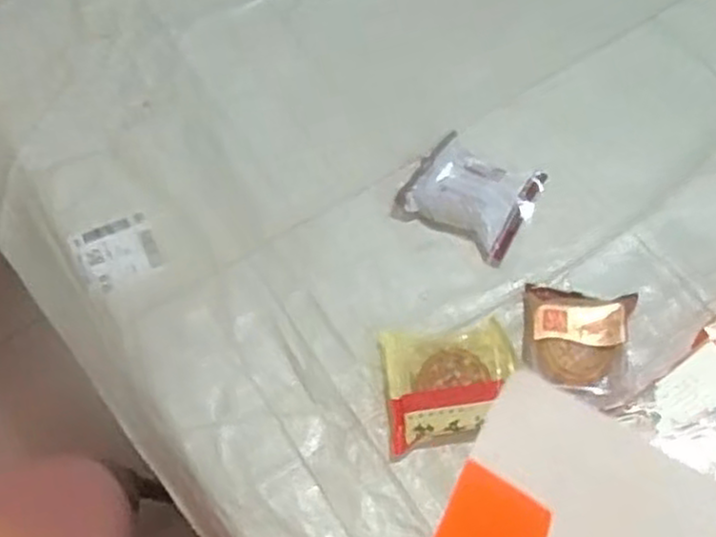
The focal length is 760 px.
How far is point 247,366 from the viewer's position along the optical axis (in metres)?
0.745

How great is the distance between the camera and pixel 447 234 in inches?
31.36

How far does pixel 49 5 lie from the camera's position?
1.014 m

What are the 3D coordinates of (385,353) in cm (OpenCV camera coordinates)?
(2.9, 8.3, 74.7)

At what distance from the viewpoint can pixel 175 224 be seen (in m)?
0.848

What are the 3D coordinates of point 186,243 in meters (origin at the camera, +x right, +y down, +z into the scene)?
(-0.177, -0.027, 0.834)

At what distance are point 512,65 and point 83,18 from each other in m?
0.540

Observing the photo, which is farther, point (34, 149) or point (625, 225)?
point (34, 149)

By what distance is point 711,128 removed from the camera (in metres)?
0.818

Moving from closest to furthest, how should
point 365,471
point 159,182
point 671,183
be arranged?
point 365,471
point 671,183
point 159,182

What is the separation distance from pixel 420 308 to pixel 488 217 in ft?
0.382

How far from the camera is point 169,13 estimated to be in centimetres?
98.1

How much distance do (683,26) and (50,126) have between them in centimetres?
76.2

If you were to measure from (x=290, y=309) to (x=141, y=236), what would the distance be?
7.30 inches

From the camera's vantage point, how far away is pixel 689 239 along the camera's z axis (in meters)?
0.749

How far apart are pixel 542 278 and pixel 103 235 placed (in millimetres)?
463

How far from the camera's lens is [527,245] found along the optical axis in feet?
2.525

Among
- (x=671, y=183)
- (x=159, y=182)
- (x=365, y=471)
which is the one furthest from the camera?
(x=159, y=182)

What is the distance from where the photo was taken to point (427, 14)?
0.939m

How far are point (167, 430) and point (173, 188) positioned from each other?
0.906 ft

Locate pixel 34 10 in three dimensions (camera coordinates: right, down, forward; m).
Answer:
(-0.399, -0.324, 1.012)

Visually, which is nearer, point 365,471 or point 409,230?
point 365,471
